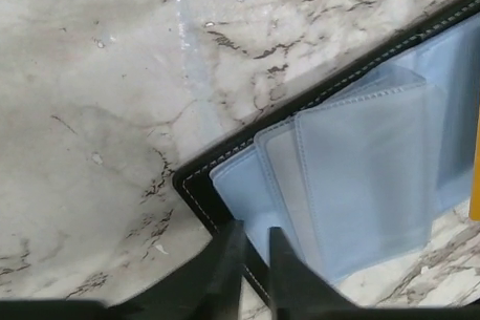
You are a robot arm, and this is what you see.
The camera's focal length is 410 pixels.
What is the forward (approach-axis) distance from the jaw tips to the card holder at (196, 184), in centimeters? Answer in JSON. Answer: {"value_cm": 1.0}
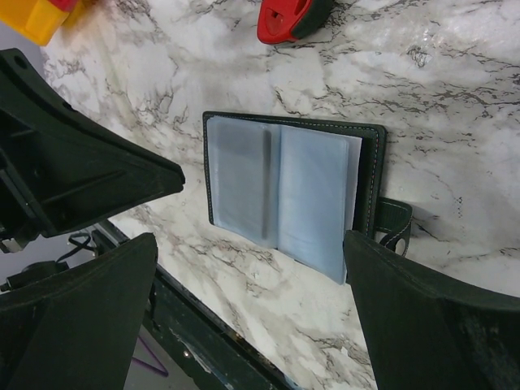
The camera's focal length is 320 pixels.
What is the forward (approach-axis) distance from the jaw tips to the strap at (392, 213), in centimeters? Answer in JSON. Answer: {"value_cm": 2.8}
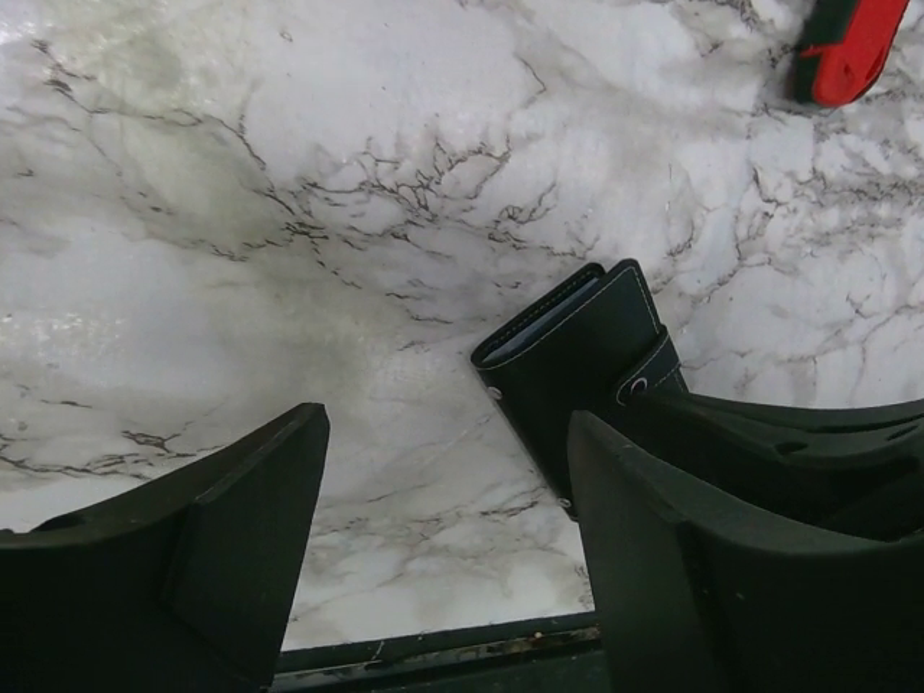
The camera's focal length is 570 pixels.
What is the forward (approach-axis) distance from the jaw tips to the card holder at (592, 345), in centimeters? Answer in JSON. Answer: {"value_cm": 7.2}
